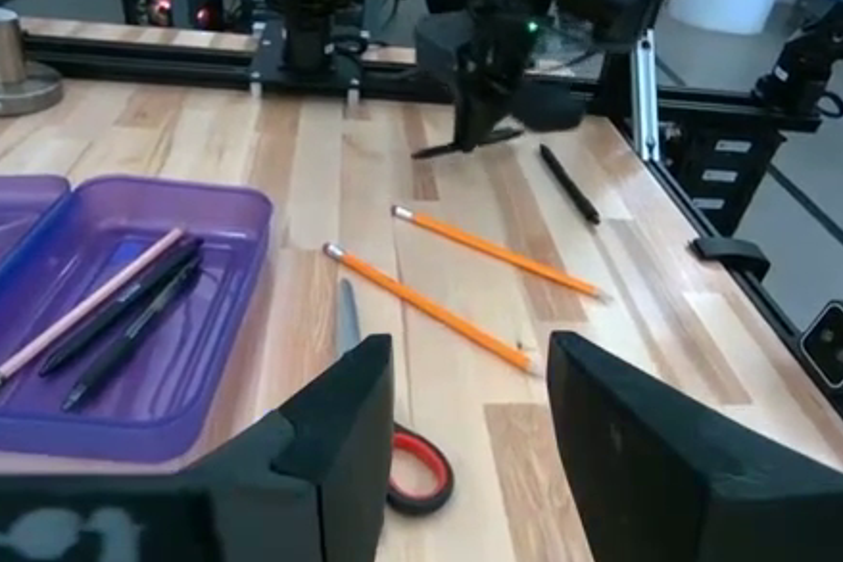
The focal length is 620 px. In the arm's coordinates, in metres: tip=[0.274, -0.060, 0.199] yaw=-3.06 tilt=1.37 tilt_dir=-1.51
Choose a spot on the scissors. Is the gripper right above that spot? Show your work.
Scissors: pixel (413, 505)
Going straight down, the gripper lands: below the picture
Offset right in the picture ≈ 0.011 m
Offset up in the picture ≈ 0.109 m
Picture right, in the arm's axes = (cos(yaw), sin(yaw)) = (cos(-3.06), sin(-3.06)) = (-0.997, -0.082)
Picture up, in the arm's axes = (-sin(yaw), cos(yaw)) = (0.082, -0.997)
Move = offset right × picture right + offset up × picture up = 0.011 × (-0.997, -0.082) + 0.109 × (0.082, -0.997) = (-0.002, -0.110) m
Goal = tip + move = (0.274, -0.060) + (-0.002, -0.110) = (0.272, -0.170) m
Length of the move = √((-0.002)² + (-0.110)²) = 0.110 m
Lined up (within 0.02 m)? 0.110 ≥ 0.02, so no
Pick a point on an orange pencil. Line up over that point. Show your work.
Orange pencil: pixel (385, 282)
Going straight down, the gripper lands: below the picture
Offset right in the picture ≈ -0.013 m
Offset up in the picture ≈ 0.283 m
Picture right, in the arm's axes = (cos(yaw), sin(yaw)) = (cos(-3.06), sin(-3.06)) = (-0.997, -0.082)
Picture up, in the arm's axes = (-sin(yaw), cos(yaw)) = (0.082, -0.997)
Move = offset right × picture right + offset up × picture up = -0.013 × (-0.997, -0.082) + 0.283 × (0.082, -0.997) = (0.036, -0.281) m
Goal = tip + move = (0.274, -0.060) + (0.036, -0.281) = (0.310, -0.341) m
Length of the move = √(0.036² + (-0.281)²) = 0.283 m
Lined up before moving (within 0.02 m)? 0.283 ≥ 0.02, so no
